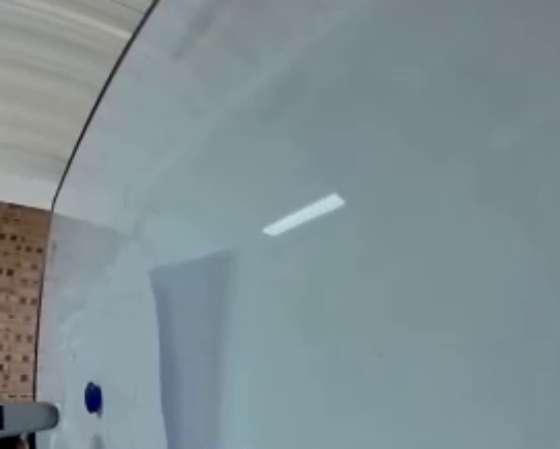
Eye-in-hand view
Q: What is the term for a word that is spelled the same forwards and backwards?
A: Such a word is called a palindrome.
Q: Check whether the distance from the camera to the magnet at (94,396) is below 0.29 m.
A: Yes
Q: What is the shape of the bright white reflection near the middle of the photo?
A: A slanted, elongated quadrilateral.
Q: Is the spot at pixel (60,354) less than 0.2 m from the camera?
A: No
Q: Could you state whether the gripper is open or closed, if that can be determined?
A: It cannot be determined.
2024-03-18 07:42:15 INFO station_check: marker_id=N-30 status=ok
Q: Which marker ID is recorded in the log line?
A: The recorded marker ID is N-30.
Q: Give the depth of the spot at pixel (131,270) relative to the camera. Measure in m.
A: 0.207 m
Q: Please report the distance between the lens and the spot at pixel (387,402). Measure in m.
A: 0.071 m
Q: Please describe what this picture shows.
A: The picture shows a tilted view of a glossy, pale surface with light reflected in it and a small item near its lower left edge, beside a patterned brown area and part of a grey object.
